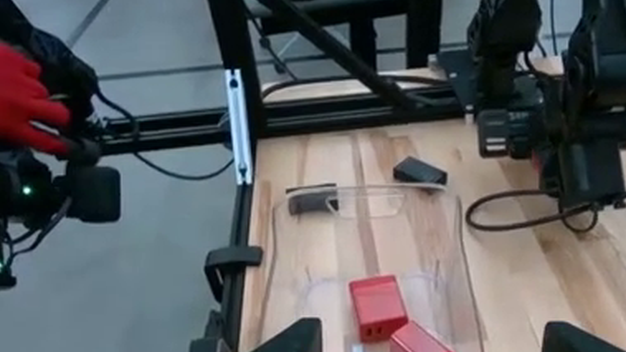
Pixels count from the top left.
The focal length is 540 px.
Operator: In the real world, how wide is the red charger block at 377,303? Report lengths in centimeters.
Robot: 4.3
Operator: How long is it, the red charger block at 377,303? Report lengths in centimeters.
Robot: 6.0
